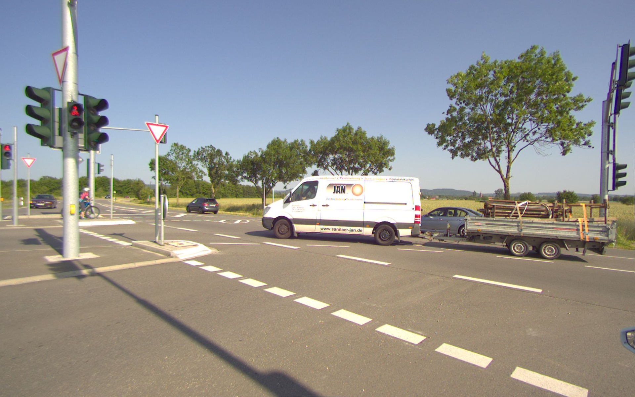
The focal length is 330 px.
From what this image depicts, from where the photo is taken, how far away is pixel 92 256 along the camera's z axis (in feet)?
22.5

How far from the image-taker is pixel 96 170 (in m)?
19.2

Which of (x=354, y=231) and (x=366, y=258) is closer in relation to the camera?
(x=366, y=258)

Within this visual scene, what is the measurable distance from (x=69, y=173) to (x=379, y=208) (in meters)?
8.47

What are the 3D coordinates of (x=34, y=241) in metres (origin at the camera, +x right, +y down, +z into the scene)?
(-7.80, 1.07, 8.91)

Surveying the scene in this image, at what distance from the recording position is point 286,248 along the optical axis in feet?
29.8

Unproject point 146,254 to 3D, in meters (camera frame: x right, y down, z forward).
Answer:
(-4.00, 1.18, 7.51)

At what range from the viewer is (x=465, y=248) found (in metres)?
10.6

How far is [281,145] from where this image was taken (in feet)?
135

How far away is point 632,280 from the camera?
676cm

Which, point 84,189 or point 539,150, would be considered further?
point 539,150

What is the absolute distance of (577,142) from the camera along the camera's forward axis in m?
22.8

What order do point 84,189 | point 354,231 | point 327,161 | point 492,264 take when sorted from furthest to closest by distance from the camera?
point 327,161 > point 84,189 > point 354,231 > point 492,264

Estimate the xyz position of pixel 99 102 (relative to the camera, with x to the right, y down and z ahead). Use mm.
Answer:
(-4890, -2104, 7231)

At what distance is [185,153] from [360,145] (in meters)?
45.6

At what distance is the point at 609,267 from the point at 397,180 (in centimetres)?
586

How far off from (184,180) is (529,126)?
6252 cm

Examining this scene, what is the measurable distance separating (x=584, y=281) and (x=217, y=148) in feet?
165

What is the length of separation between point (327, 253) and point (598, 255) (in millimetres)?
8407

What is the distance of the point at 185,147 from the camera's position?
211ft

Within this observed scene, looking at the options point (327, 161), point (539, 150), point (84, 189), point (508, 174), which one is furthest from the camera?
point (327, 161)

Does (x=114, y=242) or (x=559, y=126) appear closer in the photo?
(x=114, y=242)

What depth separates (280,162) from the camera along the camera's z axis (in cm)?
4087
